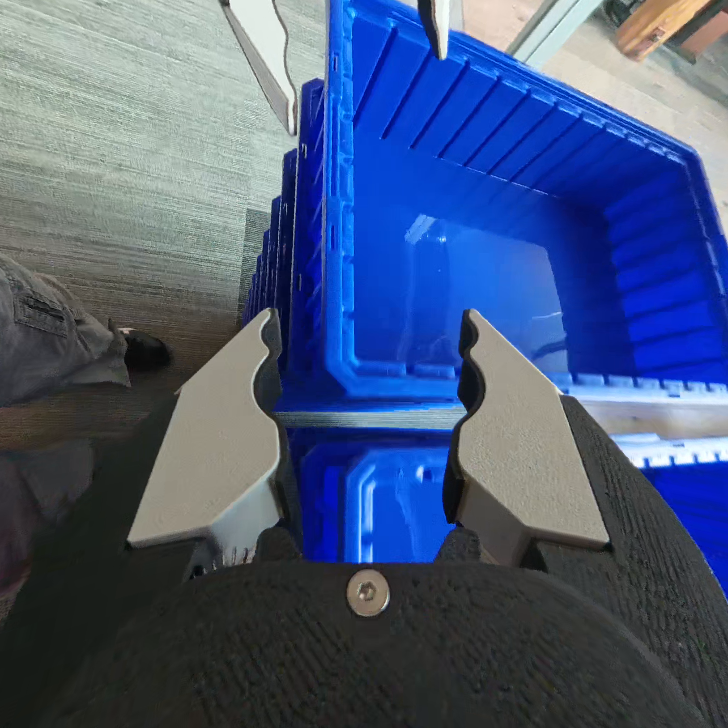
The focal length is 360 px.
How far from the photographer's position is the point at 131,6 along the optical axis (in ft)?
3.519

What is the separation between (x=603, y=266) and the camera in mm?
433

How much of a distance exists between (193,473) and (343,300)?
13.1 centimetres

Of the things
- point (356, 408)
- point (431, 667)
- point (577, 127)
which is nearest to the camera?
point (431, 667)

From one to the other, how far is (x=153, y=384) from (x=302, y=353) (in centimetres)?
88.0

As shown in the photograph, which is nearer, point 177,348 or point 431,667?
point 431,667

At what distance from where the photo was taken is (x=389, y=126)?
32.3 centimetres

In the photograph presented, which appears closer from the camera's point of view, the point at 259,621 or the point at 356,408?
the point at 259,621

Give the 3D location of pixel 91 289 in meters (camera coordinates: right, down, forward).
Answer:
(-0.703, -0.197, 0.937)

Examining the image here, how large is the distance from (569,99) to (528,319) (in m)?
0.203

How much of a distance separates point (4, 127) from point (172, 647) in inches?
55.35

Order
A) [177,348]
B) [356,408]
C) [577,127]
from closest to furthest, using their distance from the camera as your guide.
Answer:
1. [356,408]
2. [577,127]
3. [177,348]

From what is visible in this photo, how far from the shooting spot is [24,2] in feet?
3.164

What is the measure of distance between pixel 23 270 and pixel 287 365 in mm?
435

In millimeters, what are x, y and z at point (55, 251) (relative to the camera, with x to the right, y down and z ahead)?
(-785, -292, 919)

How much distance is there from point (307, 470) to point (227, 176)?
45.29 inches

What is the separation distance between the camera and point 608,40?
2112 millimetres

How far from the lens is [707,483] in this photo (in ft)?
1.190

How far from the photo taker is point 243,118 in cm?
116.1

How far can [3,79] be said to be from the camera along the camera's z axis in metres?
0.925

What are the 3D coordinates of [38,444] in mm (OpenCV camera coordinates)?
(-751, 180, 863)

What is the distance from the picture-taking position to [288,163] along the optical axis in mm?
388

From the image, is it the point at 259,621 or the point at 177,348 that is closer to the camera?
the point at 259,621
